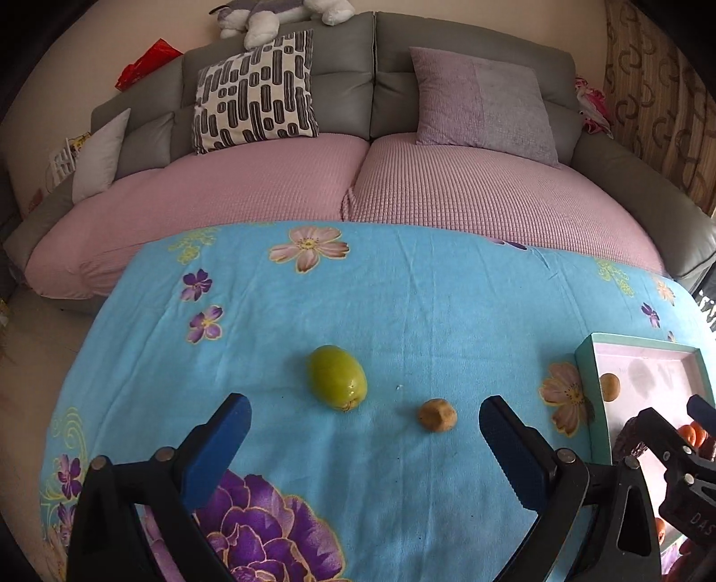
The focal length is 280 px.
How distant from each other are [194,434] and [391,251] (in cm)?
26.1

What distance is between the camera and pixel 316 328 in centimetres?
23.4

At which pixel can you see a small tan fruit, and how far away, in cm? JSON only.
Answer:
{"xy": [437, 415], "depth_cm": 17.1}

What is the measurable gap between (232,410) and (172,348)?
0.592 feet

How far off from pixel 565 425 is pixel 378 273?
0.749ft

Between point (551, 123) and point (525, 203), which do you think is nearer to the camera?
point (525, 203)

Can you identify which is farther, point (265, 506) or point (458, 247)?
point (458, 247)

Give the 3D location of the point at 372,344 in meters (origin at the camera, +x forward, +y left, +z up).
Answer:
(0.225, -0.007, -0.024)

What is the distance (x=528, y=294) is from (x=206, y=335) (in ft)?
1.075

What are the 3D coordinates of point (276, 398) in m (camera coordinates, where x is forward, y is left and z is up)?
(0.195, 0.066, -0.063)

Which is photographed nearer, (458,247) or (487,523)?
(487,523)

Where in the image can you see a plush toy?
[278, 14]

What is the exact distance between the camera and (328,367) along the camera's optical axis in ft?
0.602

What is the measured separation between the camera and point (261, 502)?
0.143 meters

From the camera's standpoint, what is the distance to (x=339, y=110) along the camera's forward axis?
0.667 meters

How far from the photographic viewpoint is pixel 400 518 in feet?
0.458

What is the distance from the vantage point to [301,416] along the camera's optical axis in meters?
0.187

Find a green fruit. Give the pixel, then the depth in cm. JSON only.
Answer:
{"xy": [336, 378], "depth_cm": 18.0}

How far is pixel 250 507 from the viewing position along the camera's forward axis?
0.139 meters

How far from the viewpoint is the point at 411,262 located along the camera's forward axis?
0.929 feet
